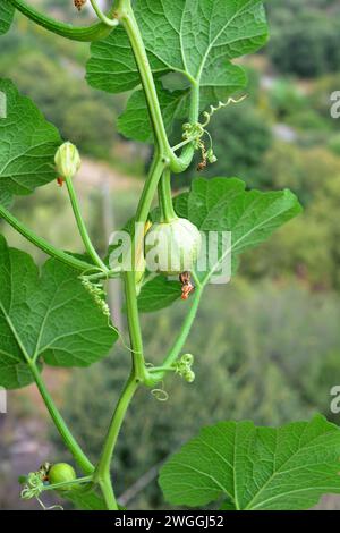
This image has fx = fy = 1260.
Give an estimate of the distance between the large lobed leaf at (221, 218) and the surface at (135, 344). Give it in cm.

22.6 cm.

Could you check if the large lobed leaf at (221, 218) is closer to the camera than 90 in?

Yes.

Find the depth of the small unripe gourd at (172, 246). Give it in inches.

36.9 in.

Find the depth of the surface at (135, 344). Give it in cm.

97.4 cm.

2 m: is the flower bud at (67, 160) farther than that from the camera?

No.

